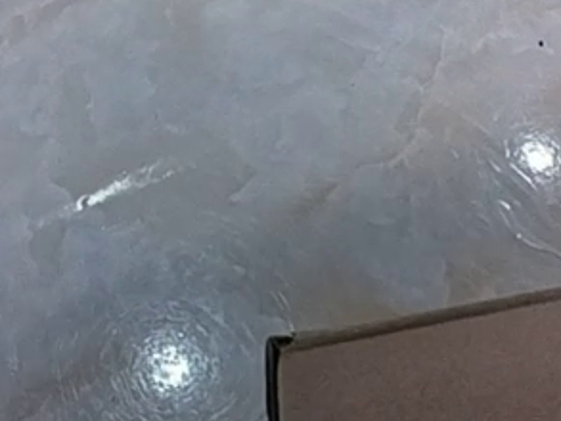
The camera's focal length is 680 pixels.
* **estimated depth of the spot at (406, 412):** 8 centimetres
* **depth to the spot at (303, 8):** 25 centimetres
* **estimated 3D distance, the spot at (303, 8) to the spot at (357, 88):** 4 centimetres
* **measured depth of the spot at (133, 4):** 26 centimetres
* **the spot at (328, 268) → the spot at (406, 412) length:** 14 centimetres
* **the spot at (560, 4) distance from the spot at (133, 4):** 17 centimetres
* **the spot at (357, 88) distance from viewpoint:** 24 centimetres
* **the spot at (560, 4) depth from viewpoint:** 25 centimetres
